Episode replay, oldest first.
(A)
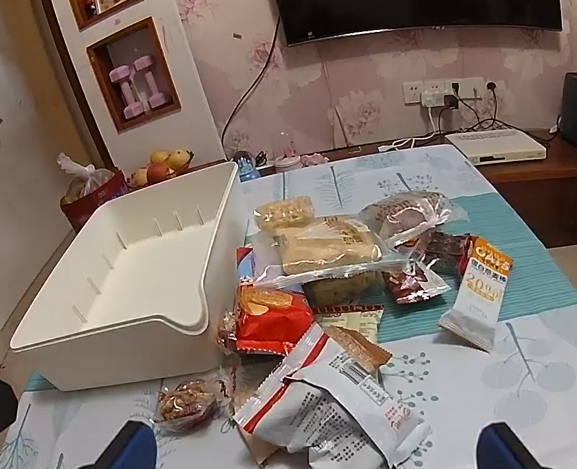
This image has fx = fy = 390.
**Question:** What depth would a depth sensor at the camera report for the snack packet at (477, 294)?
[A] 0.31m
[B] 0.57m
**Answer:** A

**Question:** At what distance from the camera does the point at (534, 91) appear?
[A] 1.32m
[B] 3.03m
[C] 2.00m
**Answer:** A

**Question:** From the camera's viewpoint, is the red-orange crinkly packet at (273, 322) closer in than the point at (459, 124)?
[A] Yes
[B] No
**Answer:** A

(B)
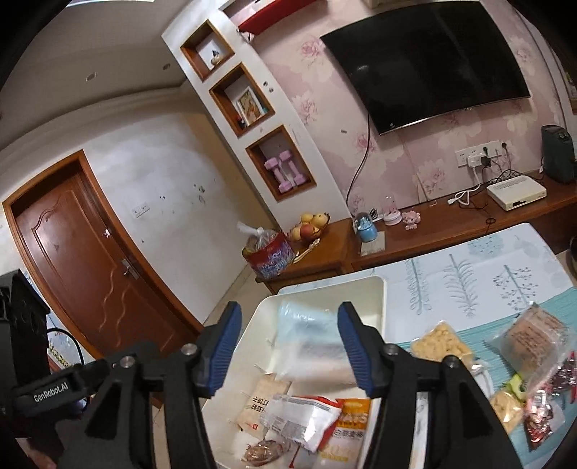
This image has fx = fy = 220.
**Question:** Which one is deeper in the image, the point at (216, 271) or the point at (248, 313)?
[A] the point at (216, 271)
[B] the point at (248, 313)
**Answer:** A

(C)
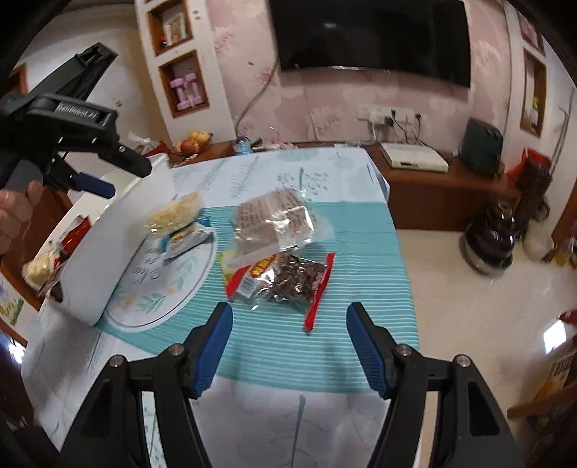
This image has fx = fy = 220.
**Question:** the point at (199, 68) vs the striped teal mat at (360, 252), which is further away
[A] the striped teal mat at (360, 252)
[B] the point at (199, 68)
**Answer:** B

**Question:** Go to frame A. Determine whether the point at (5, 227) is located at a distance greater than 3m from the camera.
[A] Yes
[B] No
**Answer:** B

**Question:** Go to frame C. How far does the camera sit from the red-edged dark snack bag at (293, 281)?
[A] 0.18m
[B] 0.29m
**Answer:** A

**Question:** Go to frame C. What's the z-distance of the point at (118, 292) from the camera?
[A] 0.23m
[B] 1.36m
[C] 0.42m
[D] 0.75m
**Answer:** A

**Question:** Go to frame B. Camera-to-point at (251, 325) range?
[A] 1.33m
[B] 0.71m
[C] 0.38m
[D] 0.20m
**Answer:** C

